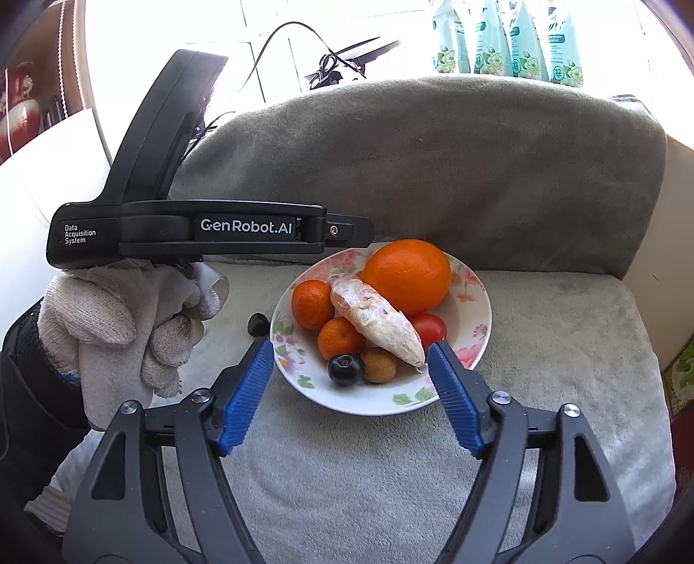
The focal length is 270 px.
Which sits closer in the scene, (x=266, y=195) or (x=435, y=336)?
(x=435, y=336)

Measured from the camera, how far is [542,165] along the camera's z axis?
0.546 feet

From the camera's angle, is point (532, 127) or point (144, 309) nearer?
point (144, 309)

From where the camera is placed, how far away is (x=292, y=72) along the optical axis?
2.697 ft

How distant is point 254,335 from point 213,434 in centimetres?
19.3

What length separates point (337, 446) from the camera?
0.154 meters

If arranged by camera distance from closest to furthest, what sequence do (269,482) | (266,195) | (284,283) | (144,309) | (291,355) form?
(144,309) → (269,482) → (291,355) → (266,195) → (284,283)

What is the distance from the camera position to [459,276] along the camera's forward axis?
22.2 cm

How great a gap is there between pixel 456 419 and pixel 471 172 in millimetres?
195

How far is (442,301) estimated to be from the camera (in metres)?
0.220

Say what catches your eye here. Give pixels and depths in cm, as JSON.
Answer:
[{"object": "brown longan", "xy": [378, 368], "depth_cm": 17.2}, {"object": "flowered white plate", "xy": [473, 321], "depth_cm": 18.4}, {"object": "peeled citrus segment", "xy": [374, 323], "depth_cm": 17.1}, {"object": "red tomato", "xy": [430, 329], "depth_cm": 18.1}, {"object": "seat cushion", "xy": [542, 348], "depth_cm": 17.0}, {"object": "dark round fruit", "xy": [345, 368], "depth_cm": 16.6}]

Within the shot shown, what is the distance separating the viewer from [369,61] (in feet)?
1.173

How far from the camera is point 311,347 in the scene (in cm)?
21.0

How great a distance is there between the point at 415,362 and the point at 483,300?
0.242 ft

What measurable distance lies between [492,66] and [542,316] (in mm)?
328

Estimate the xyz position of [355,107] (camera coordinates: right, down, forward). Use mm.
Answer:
(6, -140, 193)

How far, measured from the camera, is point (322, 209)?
0.329ft

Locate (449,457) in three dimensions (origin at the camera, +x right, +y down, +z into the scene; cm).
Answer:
(6.3, 11.5, 13.0)
